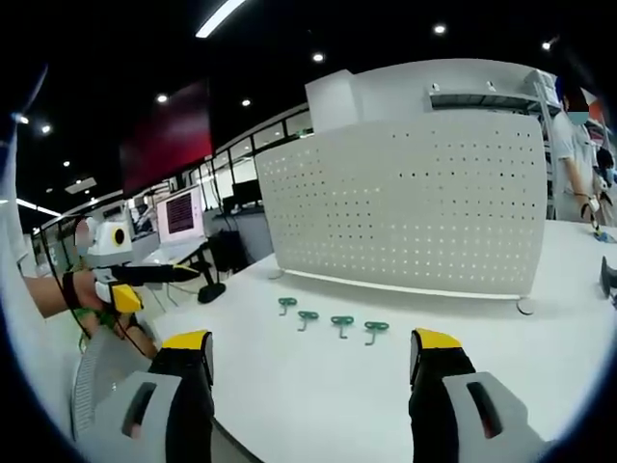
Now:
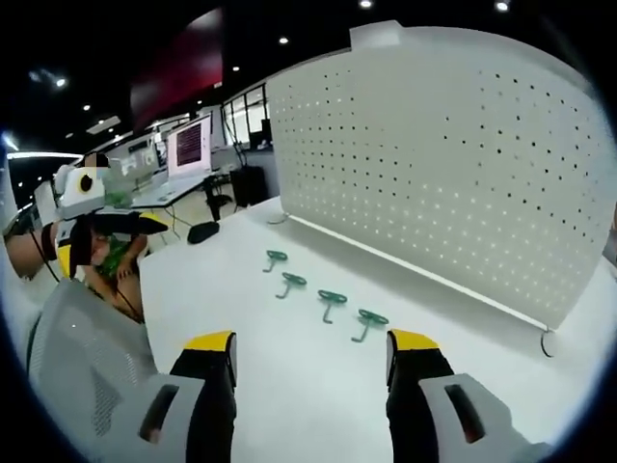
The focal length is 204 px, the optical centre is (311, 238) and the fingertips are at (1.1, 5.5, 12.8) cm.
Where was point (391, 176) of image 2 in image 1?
[367, 223]
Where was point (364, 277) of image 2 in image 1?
[362, 303]
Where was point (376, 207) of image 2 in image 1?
[359, 250]
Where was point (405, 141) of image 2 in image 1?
[375, 195]
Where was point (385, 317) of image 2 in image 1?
[385, 323]
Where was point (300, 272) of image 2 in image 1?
[311, 309]
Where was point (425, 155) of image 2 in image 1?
[390, 203]
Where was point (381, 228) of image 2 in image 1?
[366, 264]
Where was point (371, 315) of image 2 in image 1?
[374, 325]
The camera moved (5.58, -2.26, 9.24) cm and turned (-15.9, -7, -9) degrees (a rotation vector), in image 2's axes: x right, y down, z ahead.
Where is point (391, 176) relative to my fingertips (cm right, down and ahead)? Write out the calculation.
Same point in image 1: (367, 223)
Lens distortion: too large to triangulate
Estimated depth ≈ 29.1 cm
Right of the camera ≈ 12.5 cm
Down from the camera ≈ -9.8 cm
Offset = (right, down, depth) - fingertips = (12.5, -9.8, 29.1) - (1.1, 5.5, 12.8) = (11.4, -15.3, 16.3) cm
Would the fingertips close on that exact spot? no
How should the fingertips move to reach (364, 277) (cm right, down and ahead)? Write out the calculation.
Same point in image 1: (362, 303)
Lens distortion: too large to triangulate
Estimated depth ≈ 33.0 cm
Right of the camera ≈ 8.9 cm
Down from the camera ≈ 6.5 cm
Offset = (right, down, depth) - fingertips = (8.9, 6.5, 33.0) - (1.1, 5.5, 12.8) = (7.8, 1.0, 20.2) cm
Would the fingertips close on that exact spot? no
